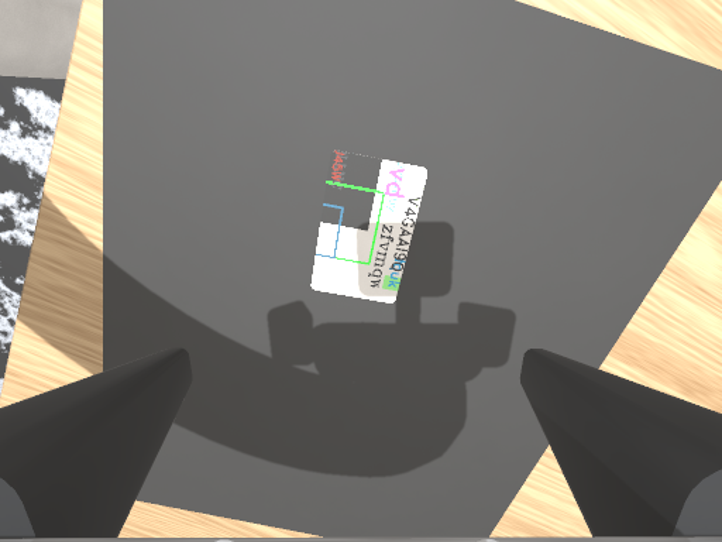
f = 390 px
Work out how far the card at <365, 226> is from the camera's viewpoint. 22.8 cm.
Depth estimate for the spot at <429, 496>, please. 32.3 cm.
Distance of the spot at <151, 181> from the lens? 22.0 cm.
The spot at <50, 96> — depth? 96.8 cm.
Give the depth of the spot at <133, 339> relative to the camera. 26.5 cm.
